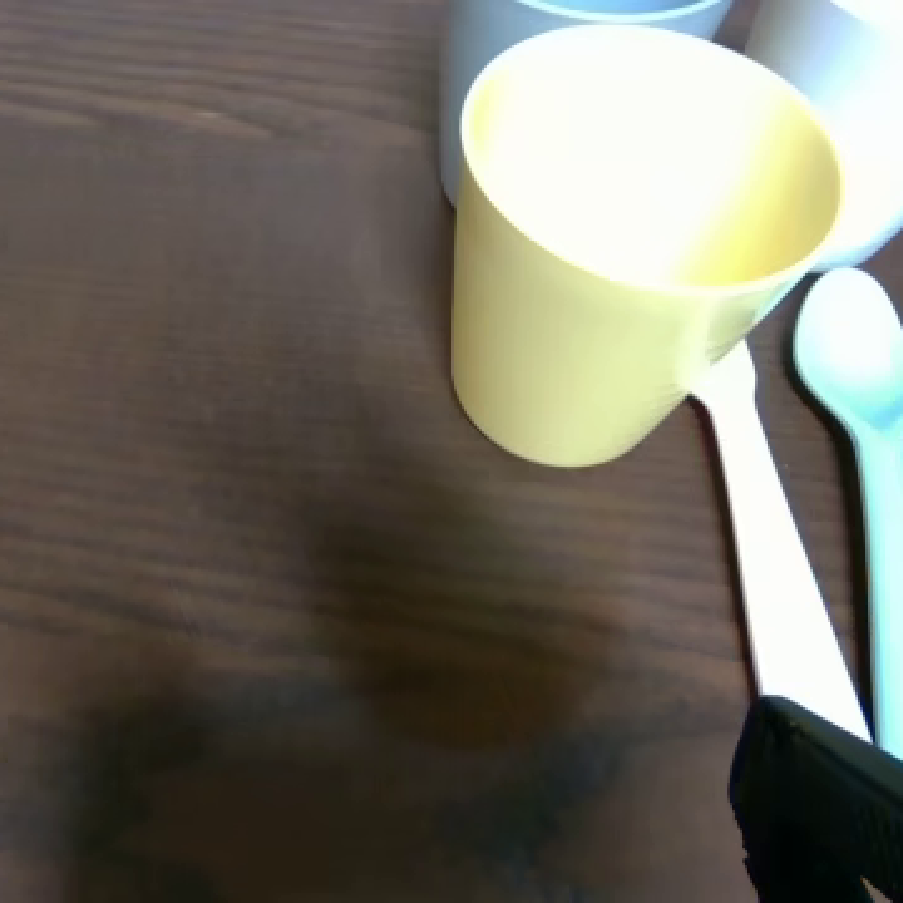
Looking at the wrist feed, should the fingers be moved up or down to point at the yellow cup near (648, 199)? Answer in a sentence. For pointing at the yellow cup near (648, 199), the required shift in the wrist image is up.
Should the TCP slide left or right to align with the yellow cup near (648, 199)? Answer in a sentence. Compared with the jaws, the yellow cup near (648, 199) is off to the right.
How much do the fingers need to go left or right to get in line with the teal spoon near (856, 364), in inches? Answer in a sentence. Centering the tool tip on the teal spoon near (856, 364) calls for a sideways translation of 5.8 inches right.
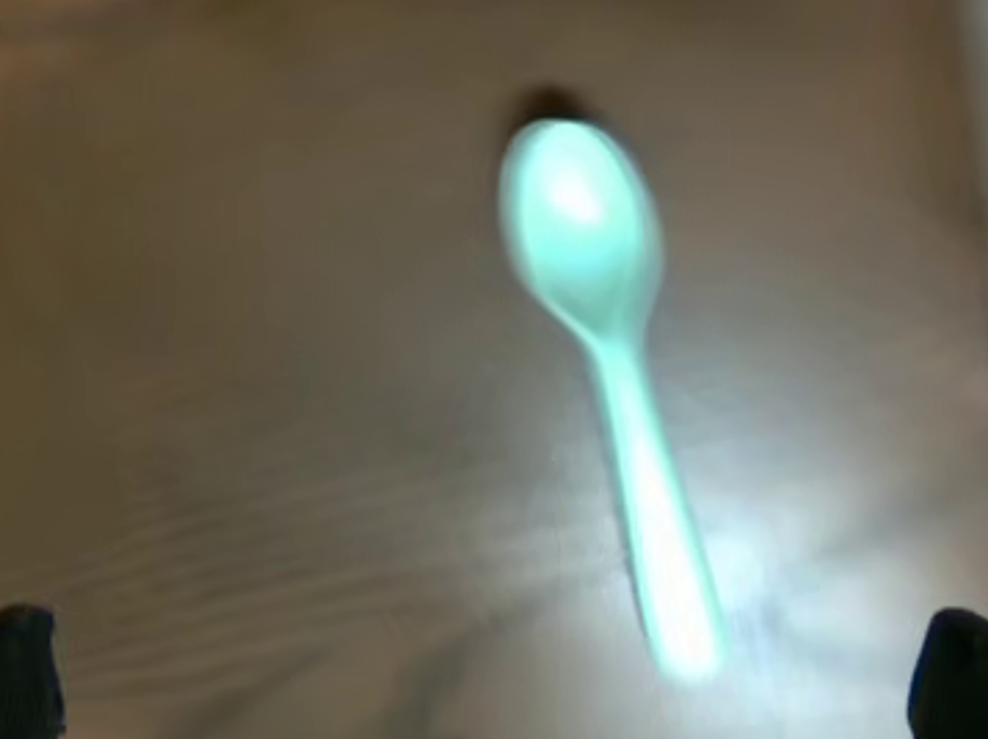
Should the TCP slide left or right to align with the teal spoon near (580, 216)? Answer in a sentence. Compared with the jaws, the teal spoon near (580, 216) is off to the right.
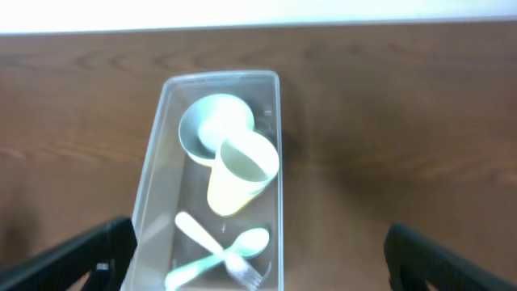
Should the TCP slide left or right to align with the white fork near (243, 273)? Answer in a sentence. Compared with the jaws, the white fork near (243, 273) is off to the left.
